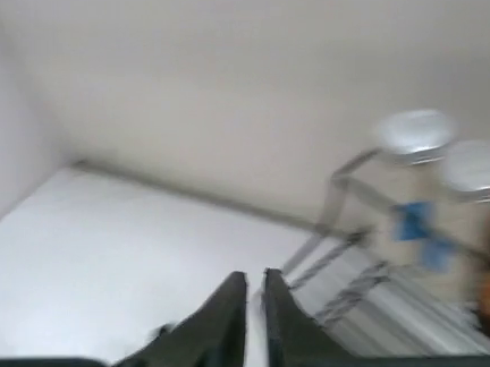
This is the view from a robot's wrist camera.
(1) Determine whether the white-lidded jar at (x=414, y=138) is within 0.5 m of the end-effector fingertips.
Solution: Yes
